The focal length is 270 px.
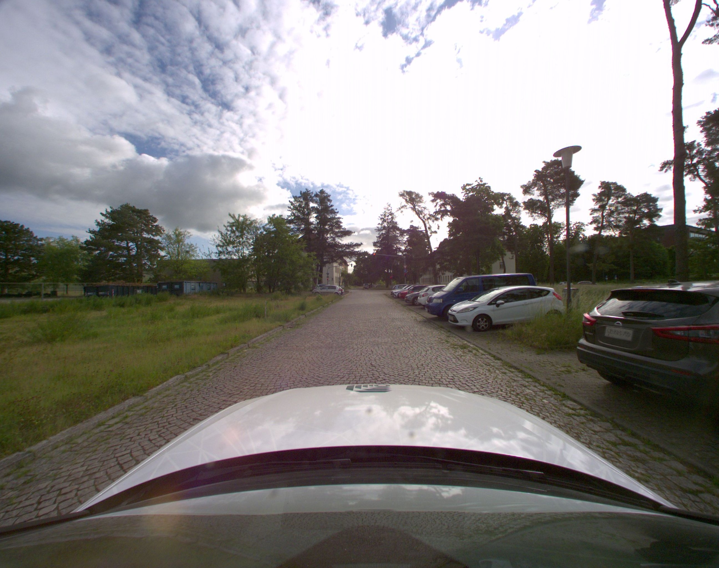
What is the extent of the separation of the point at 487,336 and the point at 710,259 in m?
108

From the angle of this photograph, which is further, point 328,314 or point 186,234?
point 186,234

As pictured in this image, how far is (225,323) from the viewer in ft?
31.1

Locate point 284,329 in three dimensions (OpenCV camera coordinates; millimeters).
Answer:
(-2997, 1723, 10091)

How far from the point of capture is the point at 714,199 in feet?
119

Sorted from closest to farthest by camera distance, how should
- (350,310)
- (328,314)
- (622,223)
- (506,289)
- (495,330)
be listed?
(495,330), (506,289), (328,314), (350,310), (622,223)

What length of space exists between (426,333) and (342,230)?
5247 cm

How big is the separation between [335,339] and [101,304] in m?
16.7

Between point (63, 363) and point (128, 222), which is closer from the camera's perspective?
point (63, 363)

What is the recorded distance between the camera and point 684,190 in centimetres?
1394

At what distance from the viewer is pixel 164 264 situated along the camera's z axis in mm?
55266

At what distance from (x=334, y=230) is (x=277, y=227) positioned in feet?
85.9

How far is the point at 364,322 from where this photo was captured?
1064cm

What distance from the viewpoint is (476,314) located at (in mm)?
9067

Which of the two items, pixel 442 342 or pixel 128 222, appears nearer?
pixel 442 342

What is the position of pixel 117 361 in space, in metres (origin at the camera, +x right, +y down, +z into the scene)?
(-4.91, 1.55, 5.33)

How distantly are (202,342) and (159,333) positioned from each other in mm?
1894

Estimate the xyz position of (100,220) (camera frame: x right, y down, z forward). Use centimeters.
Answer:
(-5063, -1171, 5160)

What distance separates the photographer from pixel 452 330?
30.1 ft

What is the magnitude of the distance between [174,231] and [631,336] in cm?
7137

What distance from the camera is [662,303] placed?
3.74 metres

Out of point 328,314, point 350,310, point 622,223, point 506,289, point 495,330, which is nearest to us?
point 495,330

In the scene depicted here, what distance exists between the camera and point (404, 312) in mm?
14549
